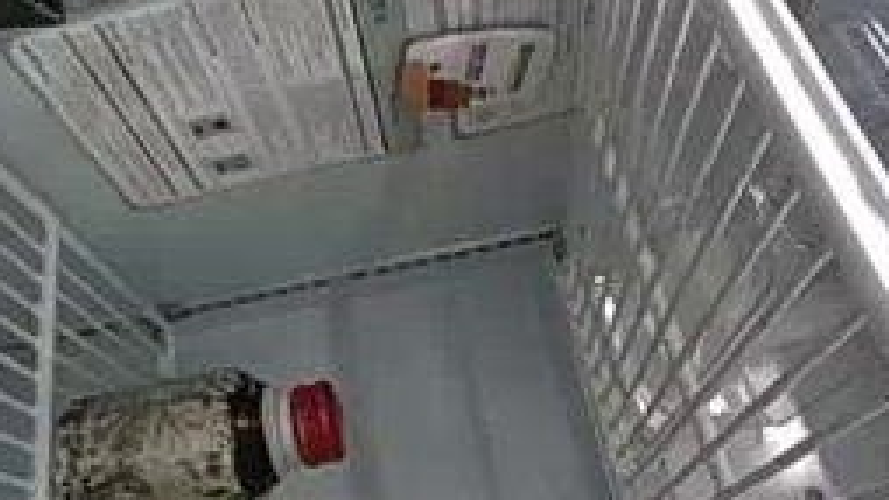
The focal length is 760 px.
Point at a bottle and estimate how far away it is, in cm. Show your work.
Location: (176, 449)
Edge pixels: (57, 470), (340, 423)
Size in the image = sqrt((340 - 57)**2 + (470 - 423)**2) = 287 px
Actual size ~ 12.8 cm
Distance from the camera = focal length * actual size / size in the image = 760 * 12.8 / 287 = 33.9 cm
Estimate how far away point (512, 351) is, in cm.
50.5
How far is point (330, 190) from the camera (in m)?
0.43
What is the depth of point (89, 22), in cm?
30.1
